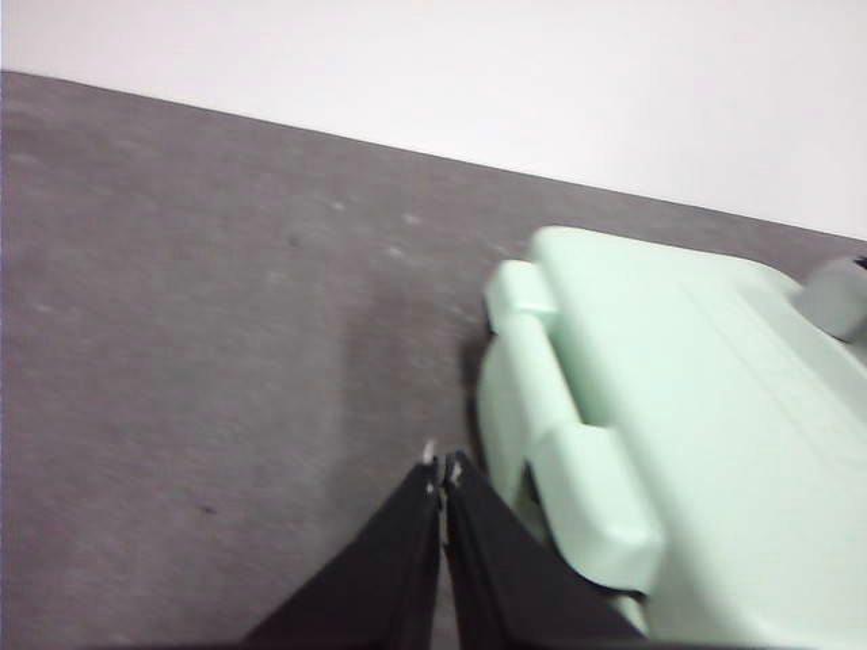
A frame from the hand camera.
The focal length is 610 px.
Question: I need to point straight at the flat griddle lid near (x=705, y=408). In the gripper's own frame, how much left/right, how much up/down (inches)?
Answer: 3.7 inches to the right / 1.4 inches down

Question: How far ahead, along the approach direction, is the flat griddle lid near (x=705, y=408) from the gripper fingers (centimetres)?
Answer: 9.3 centimetres

